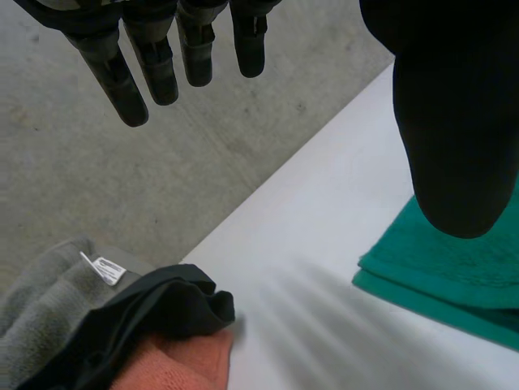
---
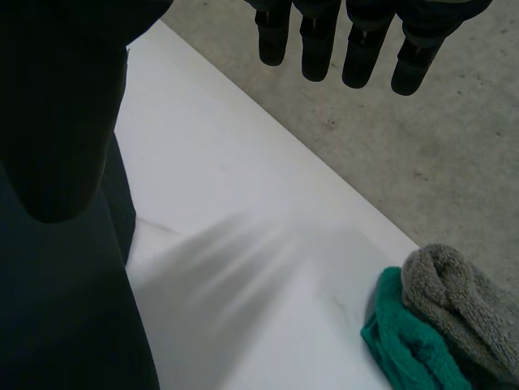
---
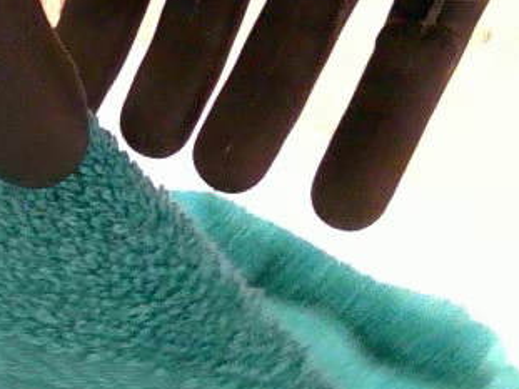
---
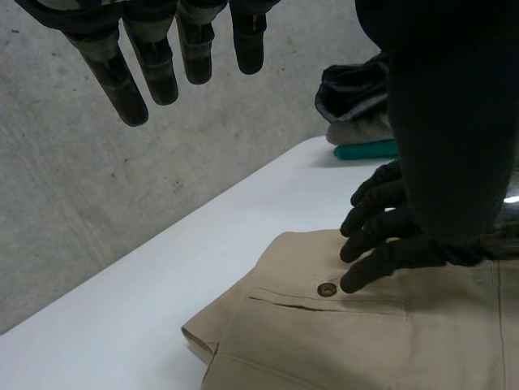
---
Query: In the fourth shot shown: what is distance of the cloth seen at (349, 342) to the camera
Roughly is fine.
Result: About 0.24 m
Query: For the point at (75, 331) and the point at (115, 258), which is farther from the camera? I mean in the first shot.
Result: The point at (115, 258)
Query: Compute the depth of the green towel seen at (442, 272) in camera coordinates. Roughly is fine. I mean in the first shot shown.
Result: About 0.25 m
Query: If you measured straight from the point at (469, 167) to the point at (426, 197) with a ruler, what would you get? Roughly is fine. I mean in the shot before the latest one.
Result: About 0.06 m
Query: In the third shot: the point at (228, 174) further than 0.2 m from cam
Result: No
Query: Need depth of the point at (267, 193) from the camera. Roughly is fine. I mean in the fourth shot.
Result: About 0.66 m
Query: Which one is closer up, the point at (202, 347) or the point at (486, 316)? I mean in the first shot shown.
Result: The point at (486, 316)
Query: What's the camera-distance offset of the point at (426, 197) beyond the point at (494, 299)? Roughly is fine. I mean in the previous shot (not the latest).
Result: About 0.18 m
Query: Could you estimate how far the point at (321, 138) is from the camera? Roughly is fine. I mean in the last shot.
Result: About 0.90 m
